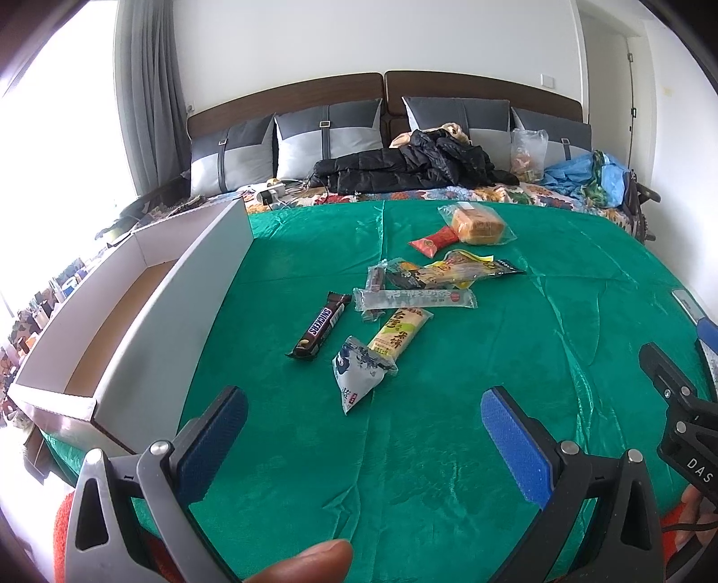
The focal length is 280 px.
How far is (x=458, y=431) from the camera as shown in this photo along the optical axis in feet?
0.68

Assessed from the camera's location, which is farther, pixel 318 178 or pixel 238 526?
pixel 318 178

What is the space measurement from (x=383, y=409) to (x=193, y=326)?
0.790ft

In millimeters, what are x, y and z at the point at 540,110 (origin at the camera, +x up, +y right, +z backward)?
(1140, 1032, -1040)

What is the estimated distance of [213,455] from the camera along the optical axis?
0.07 m

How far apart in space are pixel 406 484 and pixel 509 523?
0.293 ft

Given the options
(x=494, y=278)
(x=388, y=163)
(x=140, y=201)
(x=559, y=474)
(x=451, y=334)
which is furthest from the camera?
(x=140, y=201)

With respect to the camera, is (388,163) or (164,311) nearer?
(164,311)

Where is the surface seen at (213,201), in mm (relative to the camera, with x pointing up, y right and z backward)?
(546, -764, -1199)

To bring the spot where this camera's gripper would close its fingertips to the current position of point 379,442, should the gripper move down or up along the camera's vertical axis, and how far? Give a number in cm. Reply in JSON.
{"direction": "down", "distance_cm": 7.6}

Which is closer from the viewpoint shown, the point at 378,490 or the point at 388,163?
the point at 378,490

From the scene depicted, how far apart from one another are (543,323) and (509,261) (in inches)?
5.83

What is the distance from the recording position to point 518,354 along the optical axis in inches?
10.30

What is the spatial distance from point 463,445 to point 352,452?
0.09 meters

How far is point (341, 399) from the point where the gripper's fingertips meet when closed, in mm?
126

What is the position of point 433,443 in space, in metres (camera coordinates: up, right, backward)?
(-0.111, 0.057, -0.201)

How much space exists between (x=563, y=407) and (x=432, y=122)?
1.37 metres

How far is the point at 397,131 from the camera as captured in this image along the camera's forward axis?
1.25m

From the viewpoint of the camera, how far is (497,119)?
1067 mm

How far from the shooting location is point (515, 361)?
10.03 inches

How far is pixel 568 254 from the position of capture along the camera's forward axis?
41.2cm

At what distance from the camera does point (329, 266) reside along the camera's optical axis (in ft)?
1.41

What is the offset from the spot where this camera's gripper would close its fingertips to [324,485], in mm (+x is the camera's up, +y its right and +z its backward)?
(-103, -30, -50)

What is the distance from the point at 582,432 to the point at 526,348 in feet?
0.38

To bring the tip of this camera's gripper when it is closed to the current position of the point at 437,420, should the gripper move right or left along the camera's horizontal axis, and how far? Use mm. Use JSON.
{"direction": "right", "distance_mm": 64}

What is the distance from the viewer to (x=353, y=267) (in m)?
0.42

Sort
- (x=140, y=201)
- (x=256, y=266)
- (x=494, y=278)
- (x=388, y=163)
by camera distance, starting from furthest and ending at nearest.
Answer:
1. (x=140, y=201)
2. (x=388, y=163)
3. (x=256, y=266)
4. (x=494, y=278)
